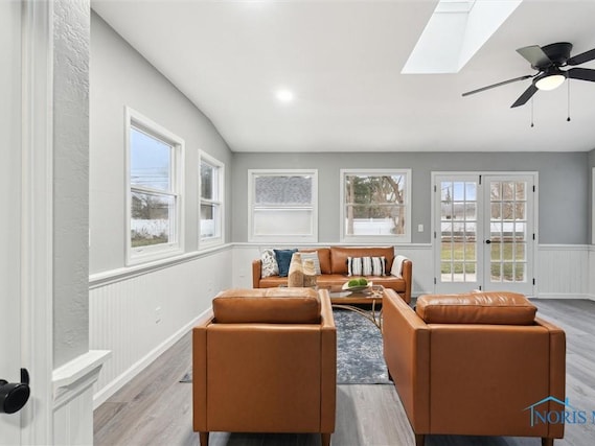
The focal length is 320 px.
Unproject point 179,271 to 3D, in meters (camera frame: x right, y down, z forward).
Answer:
(-1.23, 0.50, 3.36)

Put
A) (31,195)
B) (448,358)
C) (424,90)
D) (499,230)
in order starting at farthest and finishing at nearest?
(499,230) → (424,90) → (448,358) → (31,195)

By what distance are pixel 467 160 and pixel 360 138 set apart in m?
1.91

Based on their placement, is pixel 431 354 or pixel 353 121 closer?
pixel 431 354

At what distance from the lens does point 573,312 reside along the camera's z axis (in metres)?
4.24

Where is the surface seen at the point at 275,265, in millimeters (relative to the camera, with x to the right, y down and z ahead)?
(-314, 625, 4664)

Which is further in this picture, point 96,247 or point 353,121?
point 353,121

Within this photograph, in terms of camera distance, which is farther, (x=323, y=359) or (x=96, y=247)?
(x=96, y=247)

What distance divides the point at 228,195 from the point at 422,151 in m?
3.31

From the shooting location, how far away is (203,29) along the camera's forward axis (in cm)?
250

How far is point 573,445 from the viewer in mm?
1713

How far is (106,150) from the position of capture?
2.27 meters

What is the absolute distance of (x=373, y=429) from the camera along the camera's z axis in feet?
6.13

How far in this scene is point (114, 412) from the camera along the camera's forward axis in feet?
6.82

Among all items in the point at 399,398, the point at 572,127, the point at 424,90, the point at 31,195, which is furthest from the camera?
the point at 572,127

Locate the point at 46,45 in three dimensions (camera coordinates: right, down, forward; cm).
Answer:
(-58, -41, 75)

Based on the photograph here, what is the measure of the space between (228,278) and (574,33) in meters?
4.96

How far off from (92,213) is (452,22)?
141 inches

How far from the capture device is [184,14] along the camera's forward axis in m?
2.34

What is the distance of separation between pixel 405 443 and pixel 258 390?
0.89 metres

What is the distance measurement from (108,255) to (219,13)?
6.28 ft

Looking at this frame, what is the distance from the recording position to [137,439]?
1.82 meters

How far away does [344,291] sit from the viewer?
135 inches
